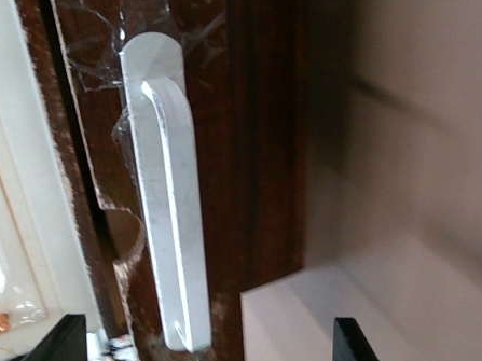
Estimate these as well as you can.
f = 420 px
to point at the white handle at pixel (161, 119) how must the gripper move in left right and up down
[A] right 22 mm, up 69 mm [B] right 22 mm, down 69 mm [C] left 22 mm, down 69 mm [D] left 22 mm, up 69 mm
[D]
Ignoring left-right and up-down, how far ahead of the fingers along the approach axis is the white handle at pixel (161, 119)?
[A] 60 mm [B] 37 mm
[B]
